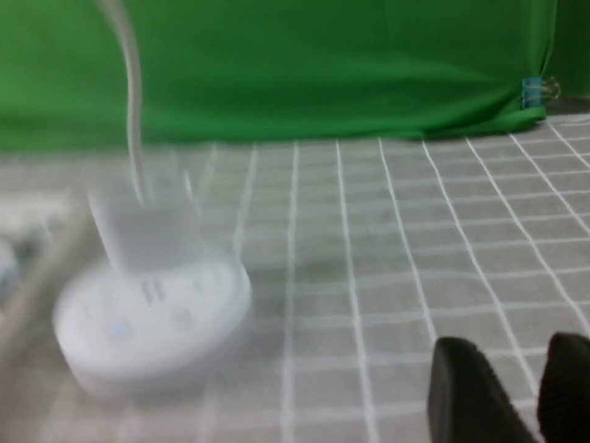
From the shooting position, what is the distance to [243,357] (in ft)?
1.22

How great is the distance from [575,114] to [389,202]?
31.3cm

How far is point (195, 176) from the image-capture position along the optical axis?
24.56 inches

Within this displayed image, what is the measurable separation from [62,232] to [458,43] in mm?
454

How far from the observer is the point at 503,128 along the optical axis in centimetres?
64.8

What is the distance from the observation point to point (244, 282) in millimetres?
398

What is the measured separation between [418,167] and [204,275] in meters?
0.29

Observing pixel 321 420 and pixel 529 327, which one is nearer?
pixel 321 420

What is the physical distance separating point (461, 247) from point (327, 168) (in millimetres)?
202

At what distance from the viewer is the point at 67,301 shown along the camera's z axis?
39.7cm

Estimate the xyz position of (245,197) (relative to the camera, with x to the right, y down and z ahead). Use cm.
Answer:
(-5.0, -2.5, 56.9)

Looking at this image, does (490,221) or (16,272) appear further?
(490,221)

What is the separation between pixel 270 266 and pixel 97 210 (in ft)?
0.47

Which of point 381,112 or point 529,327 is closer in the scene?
point 529,327

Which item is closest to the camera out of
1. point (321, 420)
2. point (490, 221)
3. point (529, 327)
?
point (321, 420)

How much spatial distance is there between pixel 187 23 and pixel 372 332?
41.9 cm

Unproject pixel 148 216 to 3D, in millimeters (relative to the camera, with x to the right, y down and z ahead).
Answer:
(-101, -4, 388)

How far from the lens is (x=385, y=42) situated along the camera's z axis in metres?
0.62

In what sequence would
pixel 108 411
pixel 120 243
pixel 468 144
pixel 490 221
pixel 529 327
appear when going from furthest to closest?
pixel 468 144, pixel 490 221, pixel 120 243, pixel 529 327, pixel 108 411

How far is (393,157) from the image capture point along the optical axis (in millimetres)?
621

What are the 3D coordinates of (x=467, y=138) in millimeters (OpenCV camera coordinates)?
(201, -97, 649)

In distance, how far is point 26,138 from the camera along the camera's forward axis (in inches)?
27.57

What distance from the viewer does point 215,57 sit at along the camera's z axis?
643 mm
